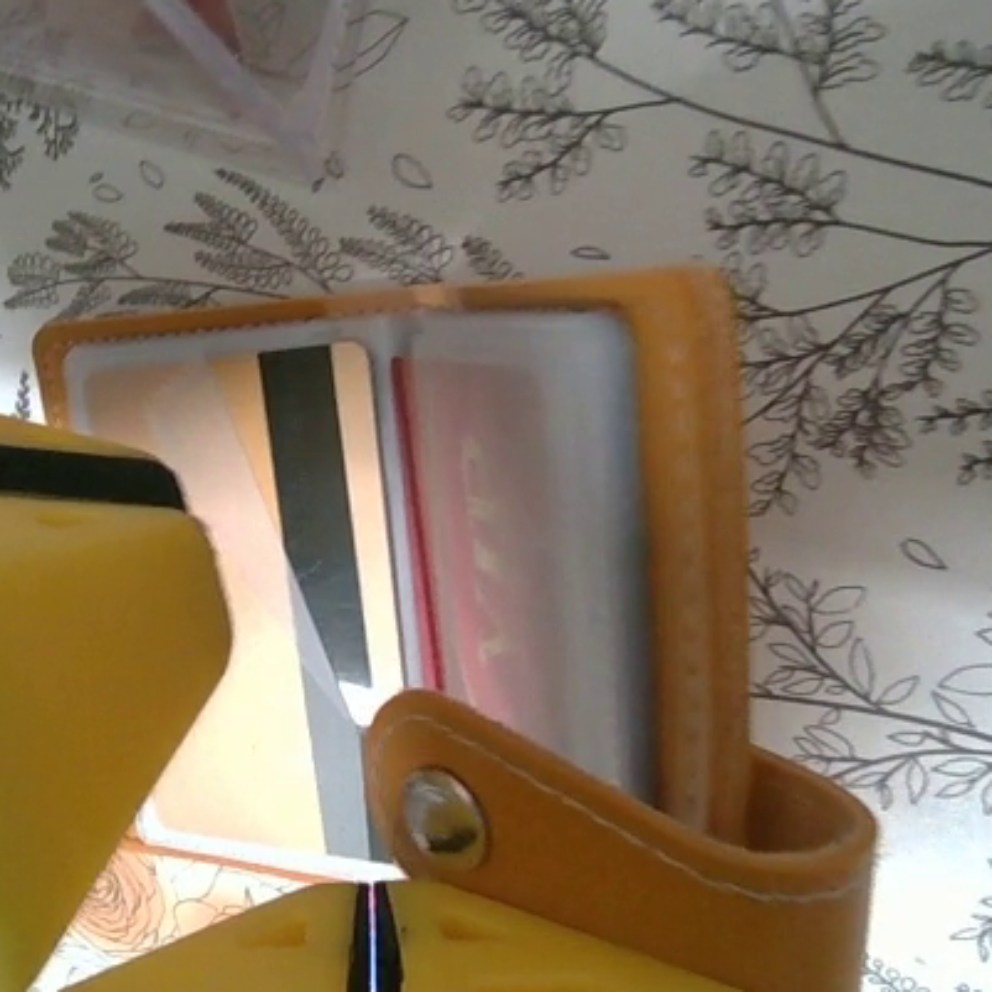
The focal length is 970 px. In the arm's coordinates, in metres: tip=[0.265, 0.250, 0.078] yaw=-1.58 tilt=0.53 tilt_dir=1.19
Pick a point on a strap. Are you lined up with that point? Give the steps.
Strap: at (602, 829)
Where the gripper would land: (573, 689)
Gap right in the image ≈ 0.023 m
Gap up in the image ≈ 0.019 m (measured in the arm's xy plane; from this camera angle, the point appears below the landing spot)
Image right, in the arm's axes = (cos(yaw), sin(yaw)) = (cos(-1.58), sin(-1.58)) = (-0.009, -1.000)
Image up, in the arm's axes = (-sin(yaw), cos(yaw)) = (1.000, -0.009)
Move = gap right · image right + gap up · image up = 0.023 · (-0.009, -1.000) + 0.019 · (1.000, -0.009) = (0.019, -0.023) m
Target = tip + move = (0.265, 0.250) + (0.019, -0.023) = (0.284, 0.227) m
Distance to move = √(0.019² + (-0.023)²) = 0.030 m
Lined up (within 0.02 m)? 0.030 ≥ 0.02, so no
